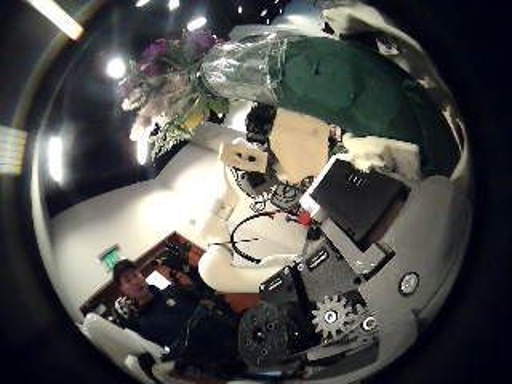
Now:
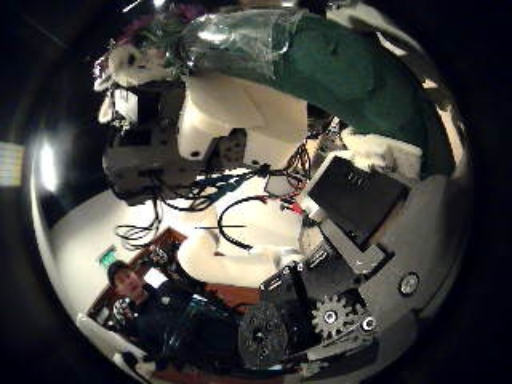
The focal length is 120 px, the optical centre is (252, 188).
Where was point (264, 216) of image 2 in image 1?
[272, 230]
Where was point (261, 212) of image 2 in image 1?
[269, 225]
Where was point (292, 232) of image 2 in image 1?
[297, 244]
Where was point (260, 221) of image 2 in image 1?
[265, 232]
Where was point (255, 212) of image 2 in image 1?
[263, 225]
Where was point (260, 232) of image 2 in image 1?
[265, 243]
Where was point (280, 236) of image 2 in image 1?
[285, 247]
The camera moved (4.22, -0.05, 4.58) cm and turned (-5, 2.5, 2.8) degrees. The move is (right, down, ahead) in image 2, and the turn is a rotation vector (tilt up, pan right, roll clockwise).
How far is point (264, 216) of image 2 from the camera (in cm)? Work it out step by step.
In image 1: (272, 230)
Lens distortion: small
With the camera's turn undone = (272, 230) rotated by (5, -2.5, -2.8) degrees = (268, 217)
Shift in x = 268 - 264 = 4 px, too small to triangulate
Estimated depth ≈ 210.2 cm
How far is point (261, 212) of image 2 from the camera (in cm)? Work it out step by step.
In image 1: (269, 225)
Lens distortion: small
With the camera's turn undone = (269, 225) rotated by (5, -2.5, -2.8) degrees = (265, 213)
Shift in x = 265 - 261 = 4 px, too small to triangulate
Estimated depth ≈ 213.4 cm
